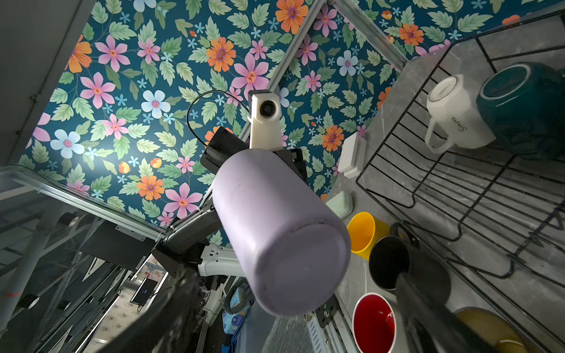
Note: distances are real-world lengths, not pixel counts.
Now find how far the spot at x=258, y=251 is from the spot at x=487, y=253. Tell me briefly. Best guess: 36.8 cm.
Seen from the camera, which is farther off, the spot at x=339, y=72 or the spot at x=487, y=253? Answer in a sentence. The spot at x=339, y=72 is the farther one.
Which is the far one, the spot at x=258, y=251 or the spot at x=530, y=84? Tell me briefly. The spot at x=530, y=84.
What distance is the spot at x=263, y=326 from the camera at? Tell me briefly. Close to 69.8 cm.
